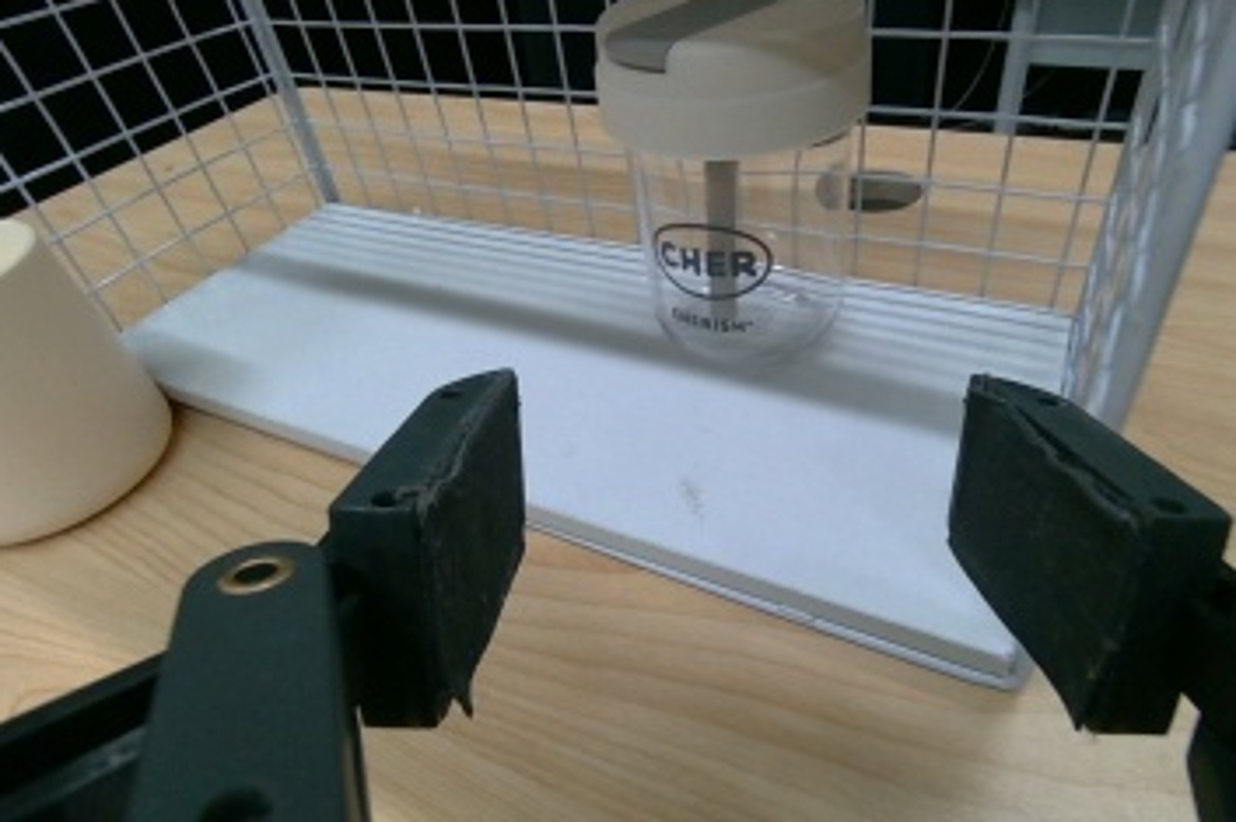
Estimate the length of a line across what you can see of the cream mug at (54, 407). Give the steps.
True size: about 9.5 cm
Edge pixels: (54, 260), (54, 529)
Apparent size = 529 - 260 = 269 px
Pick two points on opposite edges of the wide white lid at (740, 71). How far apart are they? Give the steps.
True size: about 7.7 cm
Edge pixels: (596, 71), (866, 71)
Apparent size = 866 - 596 = 270 px
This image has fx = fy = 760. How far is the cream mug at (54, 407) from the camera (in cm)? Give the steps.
Depth = focal length * true size / apparent size = 760 * 9.5 / 269 = 26.8 cm
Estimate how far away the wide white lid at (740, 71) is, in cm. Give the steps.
Depth = focal length * true size / apparent size = 760 * 7.7 / 270 = 21.7 cm
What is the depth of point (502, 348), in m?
0.30
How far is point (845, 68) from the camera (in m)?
0.21
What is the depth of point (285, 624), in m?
0.06
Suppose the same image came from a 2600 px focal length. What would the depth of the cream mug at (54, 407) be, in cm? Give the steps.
Depth = focal length * true size / apparent size = 2600 * 9.5 / 269 = 91.8 cm
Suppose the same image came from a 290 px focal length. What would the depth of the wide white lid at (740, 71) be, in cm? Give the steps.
Depth = focal length * true size / apparent size = 290 * 7.7 / 270 = 8.3 cm
